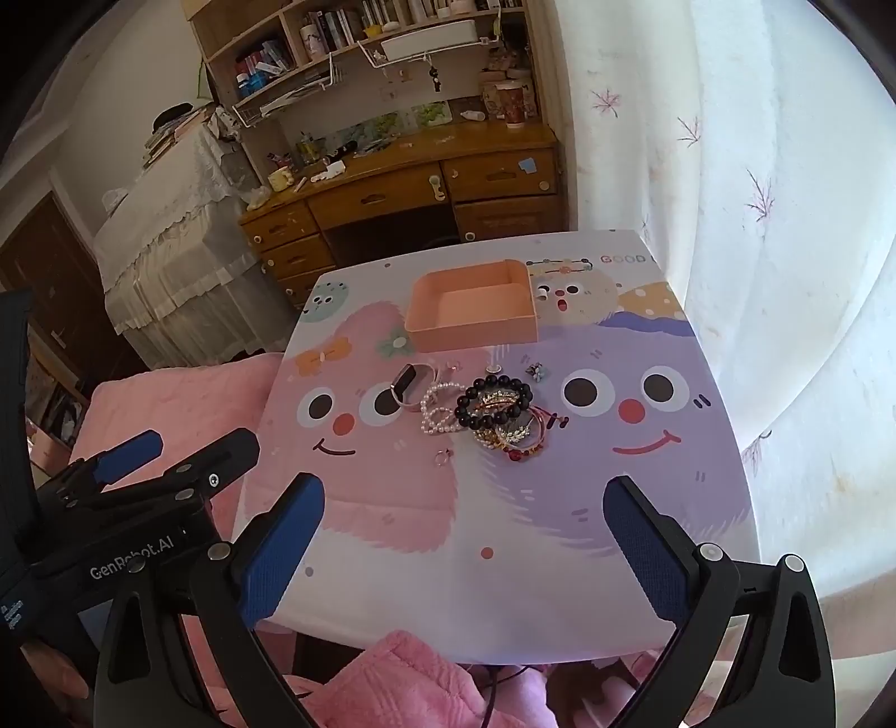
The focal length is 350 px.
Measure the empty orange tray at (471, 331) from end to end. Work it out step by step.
True size ≈ 19.1 cm
Edges: (407, 312), (533, 299)
Size in pixels = √((533 - 407)² + (312 - 299)²) = 127 px
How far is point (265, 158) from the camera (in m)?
1.092
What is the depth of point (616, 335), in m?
0.439
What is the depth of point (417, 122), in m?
1.180
